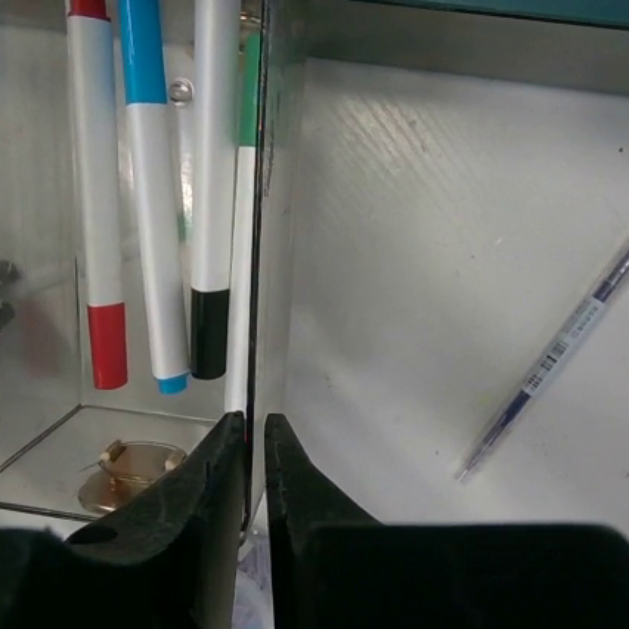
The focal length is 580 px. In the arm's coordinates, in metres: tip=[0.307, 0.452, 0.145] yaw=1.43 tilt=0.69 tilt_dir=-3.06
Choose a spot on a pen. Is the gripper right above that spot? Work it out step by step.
Pen: pixel (582, 321)
Spot straight below the gripper: (316, 334)
Offset right in the picture: about 0.115 m
Offset up in the picture: about 0.009 m
Picture right, in the arm's axes = (cos(yaw), sin(yaw)) = (cos(1.43), sin(1.43)) = (0.140, 0.990)
Picture up, in the arm's axes = (-sin(yaw), cos(yaw)) = (-0.990, 0.140)
Move = offset right * picture right + offset up * picture up = 0.115 * (0.140, 0.990) + 0.009 * (-0.990, 0.140) = (0.007, 0.115) m
New position = tip + move = (0.307, 0.452) + (0.007, 0.115) = (0.314, 0.567) m
Distance to move = sqrt(0.007^2 + 0.115^2) = 0.115 m
Lined up (within 0.02 m)? 0.115 >= 0.02, so no
